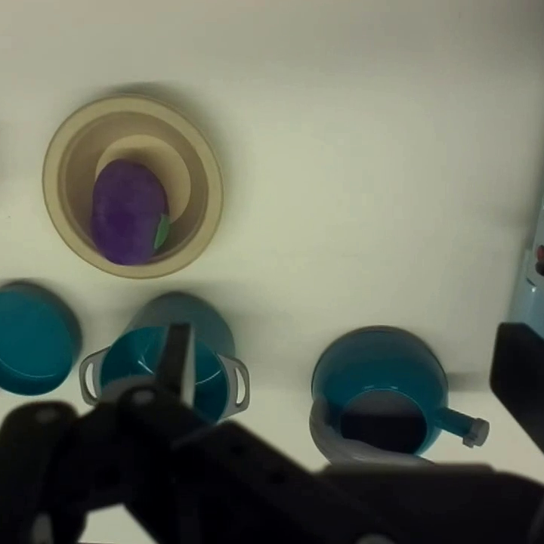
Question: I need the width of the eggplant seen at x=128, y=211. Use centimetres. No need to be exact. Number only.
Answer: 6

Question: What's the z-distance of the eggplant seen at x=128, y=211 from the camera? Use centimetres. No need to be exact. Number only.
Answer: 44

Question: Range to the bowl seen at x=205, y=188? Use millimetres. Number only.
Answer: 472

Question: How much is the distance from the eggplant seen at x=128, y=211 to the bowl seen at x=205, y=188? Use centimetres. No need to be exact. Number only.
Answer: 7

